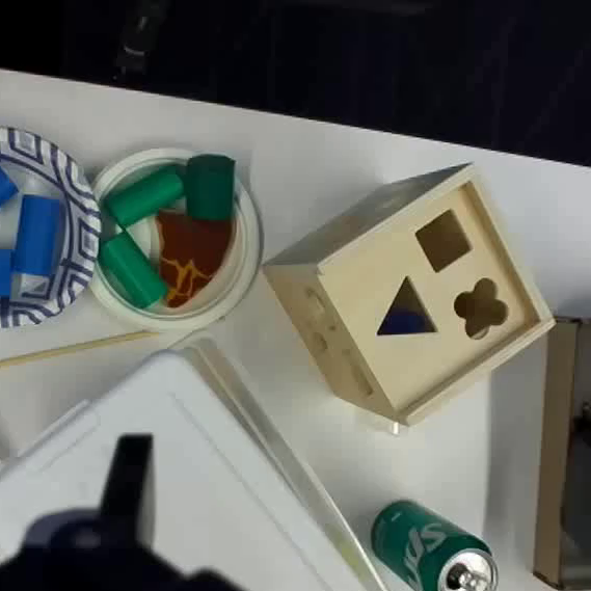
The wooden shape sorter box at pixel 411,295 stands 136 mm high.
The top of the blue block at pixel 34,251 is 24 mm above the table.
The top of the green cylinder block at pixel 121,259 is 25 mm above the table.
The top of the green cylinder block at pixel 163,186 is 25 mm above the table.
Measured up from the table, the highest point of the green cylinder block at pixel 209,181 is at 37 mm.
